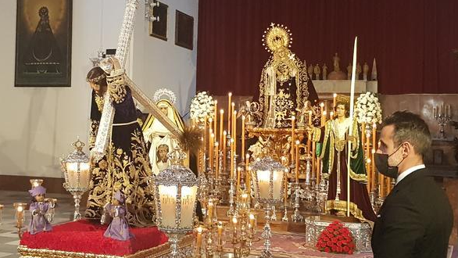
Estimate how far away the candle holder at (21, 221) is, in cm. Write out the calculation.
Opposite edges: (21, 202), (21, 237)
Real size ≈ 31.7 cm
Apparent size = 237 - 202 = 35 px
Focal length ≈ 690 px
Depth = focal length × real size / apparent size = 690 × 31.7 / 35 = 624.9 cm
